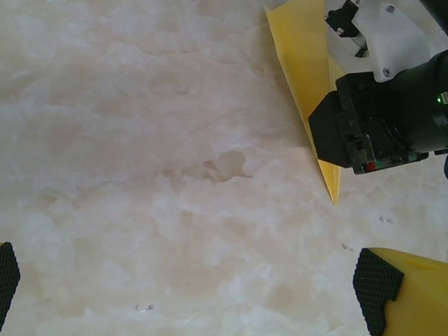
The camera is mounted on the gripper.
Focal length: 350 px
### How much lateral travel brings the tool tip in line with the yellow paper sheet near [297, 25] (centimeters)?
10.9 centimeters to the right.

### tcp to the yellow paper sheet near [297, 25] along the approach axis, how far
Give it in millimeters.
Roughly 282 millimeters.

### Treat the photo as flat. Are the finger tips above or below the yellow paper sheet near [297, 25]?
Below.

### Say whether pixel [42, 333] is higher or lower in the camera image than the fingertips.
Lower.

